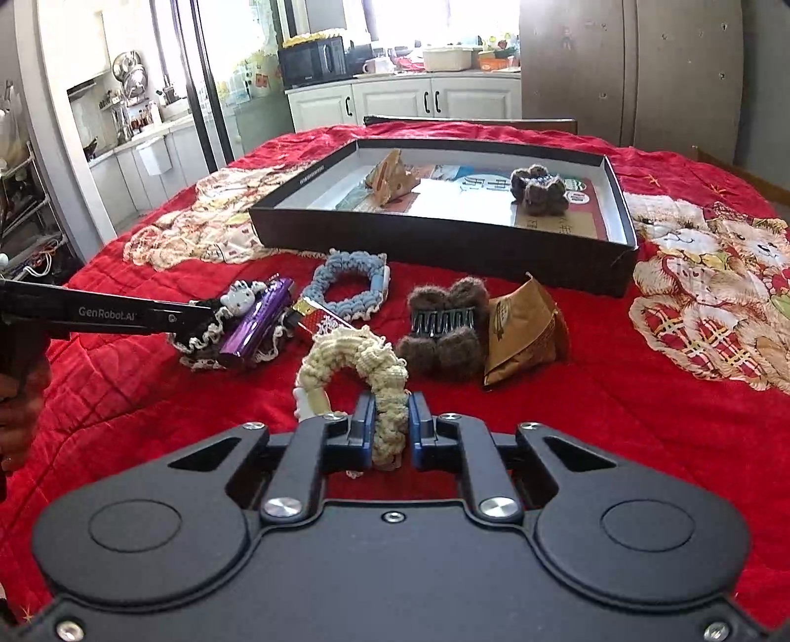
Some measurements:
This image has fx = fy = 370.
The width across the brown fuzzy hair clip seen at x=443, y=341 works out to 0.038 meters.
The scene depth at the cream crocheted scrunchie is 0.144 meters.
In this image, the depth of the brown fuzzy hair clip seen at x=443, y=341 is roughly 0.177 meters.
